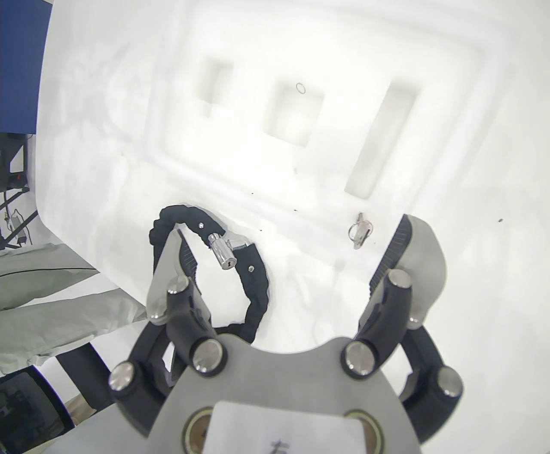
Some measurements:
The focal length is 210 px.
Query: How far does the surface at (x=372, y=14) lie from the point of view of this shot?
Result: approx. 0.152 metres
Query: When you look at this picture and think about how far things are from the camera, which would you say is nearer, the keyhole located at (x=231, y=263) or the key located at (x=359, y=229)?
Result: the key
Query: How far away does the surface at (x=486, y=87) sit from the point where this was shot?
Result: approx. 0.141 metres
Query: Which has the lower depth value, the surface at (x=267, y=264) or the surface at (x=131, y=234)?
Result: the surface at (x=267, y=264)
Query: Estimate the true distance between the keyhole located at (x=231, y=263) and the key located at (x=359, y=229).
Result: approx. 0.138 metres
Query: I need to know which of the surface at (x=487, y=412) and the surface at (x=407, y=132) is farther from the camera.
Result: the surface at (x=487, y=412)
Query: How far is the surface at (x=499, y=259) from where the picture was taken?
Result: approx. 0.175 metres
